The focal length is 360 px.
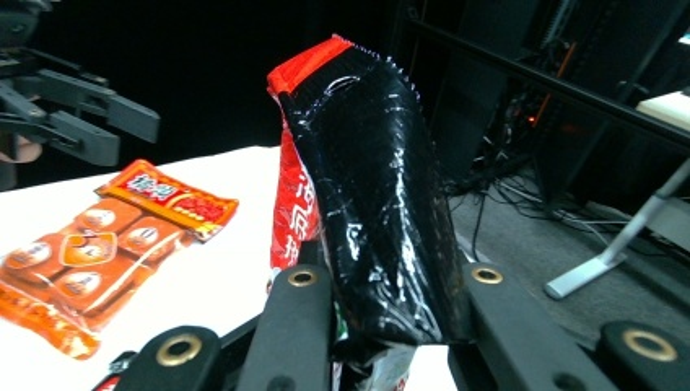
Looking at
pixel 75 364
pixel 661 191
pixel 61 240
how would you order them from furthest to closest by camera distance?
pixel 661 191 > pixel 61 240 > pixel 75 364

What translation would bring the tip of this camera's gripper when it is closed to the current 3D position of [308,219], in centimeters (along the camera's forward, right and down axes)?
(6.5, -2.7, 0.5)

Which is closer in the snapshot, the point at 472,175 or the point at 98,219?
the point at 98,219

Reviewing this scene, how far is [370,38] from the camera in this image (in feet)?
4.79

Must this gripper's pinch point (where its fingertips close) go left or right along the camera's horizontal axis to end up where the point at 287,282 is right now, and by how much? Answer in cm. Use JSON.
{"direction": "left", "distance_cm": 2.1}

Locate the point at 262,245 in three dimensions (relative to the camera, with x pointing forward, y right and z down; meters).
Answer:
(0.470, -0.108, 0.066)

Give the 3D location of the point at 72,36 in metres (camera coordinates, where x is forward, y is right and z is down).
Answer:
(0.849, -0.657, -0.384)

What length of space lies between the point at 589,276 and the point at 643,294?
235 millimetres

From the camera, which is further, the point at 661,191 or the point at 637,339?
the point at 661,191

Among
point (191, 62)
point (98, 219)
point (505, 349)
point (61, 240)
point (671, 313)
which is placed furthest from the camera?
point (671, 313)

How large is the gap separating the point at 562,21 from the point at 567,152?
60.7 centimetres

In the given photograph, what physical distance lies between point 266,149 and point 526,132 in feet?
5.70

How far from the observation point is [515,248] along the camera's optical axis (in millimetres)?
1551

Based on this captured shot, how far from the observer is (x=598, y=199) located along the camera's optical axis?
1872 millimetres

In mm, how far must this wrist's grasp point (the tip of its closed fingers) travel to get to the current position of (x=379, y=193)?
42

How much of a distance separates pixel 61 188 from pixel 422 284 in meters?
0.60

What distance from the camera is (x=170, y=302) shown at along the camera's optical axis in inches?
15.22

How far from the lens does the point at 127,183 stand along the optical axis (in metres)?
0.51

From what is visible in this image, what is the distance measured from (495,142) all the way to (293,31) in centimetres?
113.2

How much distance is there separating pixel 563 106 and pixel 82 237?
81.38 inches

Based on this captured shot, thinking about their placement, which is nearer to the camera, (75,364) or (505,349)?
(505,349)

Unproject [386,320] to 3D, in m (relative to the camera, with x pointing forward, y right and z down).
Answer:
(0.057, 0.007, 0.020)

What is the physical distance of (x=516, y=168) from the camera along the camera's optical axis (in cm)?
202.1

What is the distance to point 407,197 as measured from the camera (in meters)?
0.07

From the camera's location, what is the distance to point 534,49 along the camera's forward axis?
1673 millimetres

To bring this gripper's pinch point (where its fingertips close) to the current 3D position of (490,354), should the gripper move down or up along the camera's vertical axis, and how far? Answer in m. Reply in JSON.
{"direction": "down", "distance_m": 0.021}

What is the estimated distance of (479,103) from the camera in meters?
1.53
